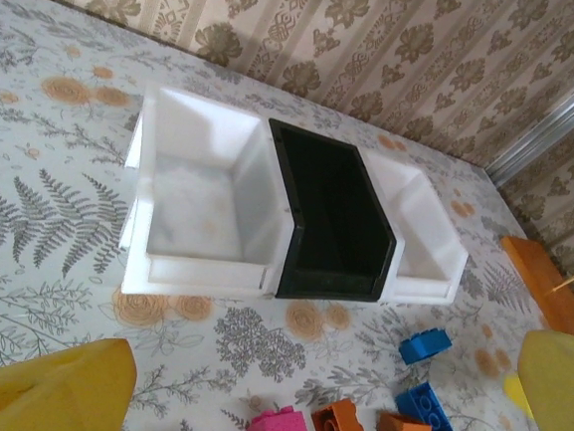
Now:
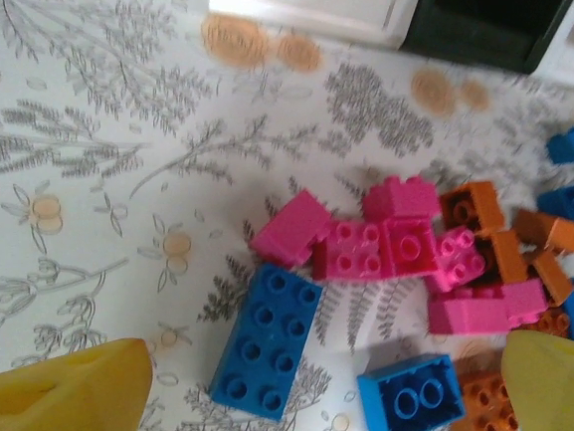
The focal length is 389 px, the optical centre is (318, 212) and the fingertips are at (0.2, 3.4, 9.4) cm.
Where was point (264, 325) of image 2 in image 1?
out of view
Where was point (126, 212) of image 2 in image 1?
out of view
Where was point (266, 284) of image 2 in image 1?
out of view
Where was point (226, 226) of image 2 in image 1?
out of view
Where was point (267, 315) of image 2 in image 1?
out of view
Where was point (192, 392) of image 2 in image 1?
out of view
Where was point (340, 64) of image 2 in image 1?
[228, 308]
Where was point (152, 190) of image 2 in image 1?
out of view
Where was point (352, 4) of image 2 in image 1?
[234, 276]
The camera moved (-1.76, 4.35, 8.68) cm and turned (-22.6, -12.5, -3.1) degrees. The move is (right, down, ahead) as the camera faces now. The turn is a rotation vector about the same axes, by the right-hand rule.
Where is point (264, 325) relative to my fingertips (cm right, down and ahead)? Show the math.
Match in image 1: out of view, so can't triangulate
Estimated depth ~ 17.1 cm
Right of the camera = (x - centre x) * depth / focal length = (264 - 318) * 17.1 / 389 = -2.4 cm
Down from the camera = (y - centre y) * depth / focal length = (325 - 212) * 17.1 / 389 = 5.0 cm
From the fingertips = (right, down, depth) - fingertips = (-2.4, 5.0, 17.1) - (0.2, 3.4, 9.4) = (-2.6, 1.6, 7.7) cm
Would the fingertips close on that exact spot? no
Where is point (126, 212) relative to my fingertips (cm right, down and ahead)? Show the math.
Match in image 1: out of view, so can't triangulate
Estimated depth ~ 18.4 cm
Right of the camera = (x - centre x) * depth / focal length = (126 - 318) * 18.4 / 389 = -9.1 cm
Down from the camera = (y - centre y) * depth / focal length = (212 - 212) * 18.4 / 389 = 0.0 cm
From the fingertips = (right, down, depth) - fingertips = (-9.1, 0.0, 18.4) - (0.2, 3.4, 9.4) = (-9.3, -3.4, 9.0) cm
Would the fingertips close on that exact spot? no
